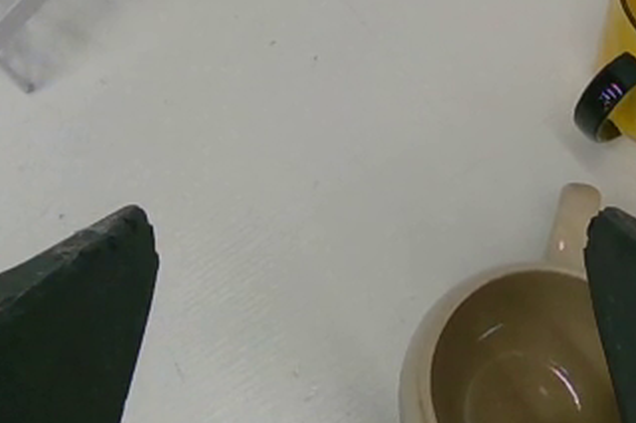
If the image were mirrored left-to-right, which side would the handle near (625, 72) be on relative to the beige cup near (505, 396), left or right?
Answer:
left
Imagine arms parked at each side of the frame. Which arm, right or left, would need to stretch less to reach the handle?
Answer:
right
Measuring sideways from the beige cup, which edge of the frame, left or right, could a ruler reach only in the longest distance?
Answer:
left
